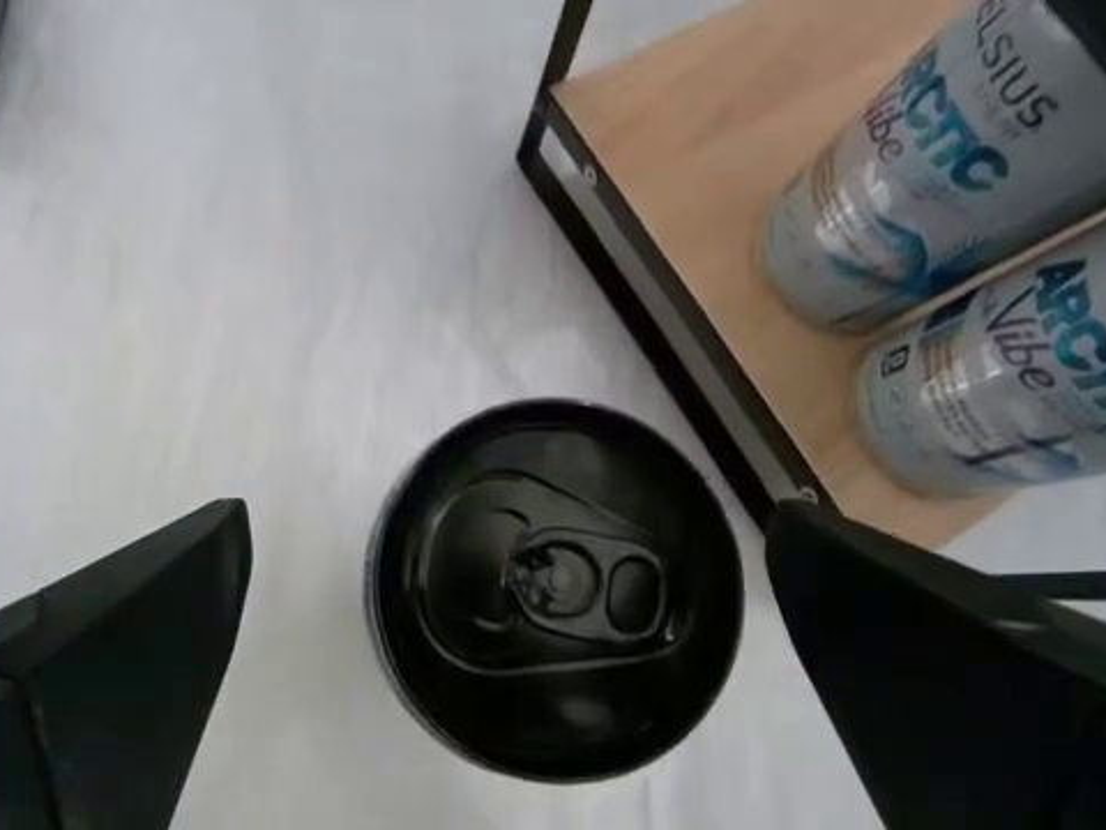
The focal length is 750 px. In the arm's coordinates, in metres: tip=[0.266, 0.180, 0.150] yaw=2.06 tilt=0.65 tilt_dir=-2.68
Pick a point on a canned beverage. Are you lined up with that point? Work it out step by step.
Canned beverage: at (998, 146)
Going straight down, the gripper lands at: (520, 544)
Error right in the image ~ 0.111 m
Error up in the image ~ 0.091 m
Image right, in the arm's axes = (cos(yaw), sin(yaw)) = (cos(2.06), sin(2.06)) = (-0.470, 0.883)
Image up, in the arm's axes = (-sin(yaw), cos(yaw)) = (-0.883, -0.470)
Move = error right * image right + error up * image up = 0.111 * (-0.470, 0.883) + 0.091 * (-0.883, -0.470) = (-0.133, 0.055) m
New position = tip + move = (0.266, 0.180) + (-0.133, 0.055) = (0.133, 0.235) m
Distance to move = sqrt((-0.133)**2 + 0.055**2) = 0.144 m
Lined up (within 0.02 m)? 0.144 >= 0.02, so no
